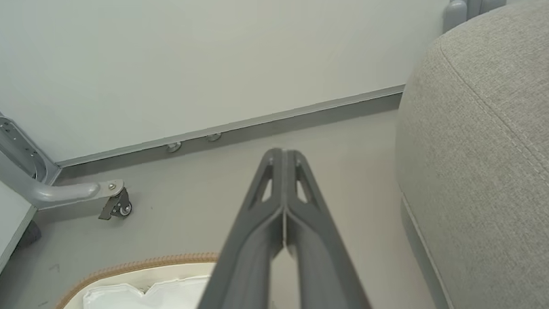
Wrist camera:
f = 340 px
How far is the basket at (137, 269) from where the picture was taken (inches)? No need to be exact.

19 inches.

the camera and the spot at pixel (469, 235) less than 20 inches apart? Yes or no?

Yes.

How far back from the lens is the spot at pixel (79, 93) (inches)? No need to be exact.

27 inches.

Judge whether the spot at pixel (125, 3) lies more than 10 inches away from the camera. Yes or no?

Yes.

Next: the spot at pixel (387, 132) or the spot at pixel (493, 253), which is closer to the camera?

The spot at pixel (493, 253).

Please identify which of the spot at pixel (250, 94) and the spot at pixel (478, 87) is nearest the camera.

The spot at pixel (478, 87).

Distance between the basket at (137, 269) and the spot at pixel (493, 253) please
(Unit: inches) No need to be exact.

17 inches.

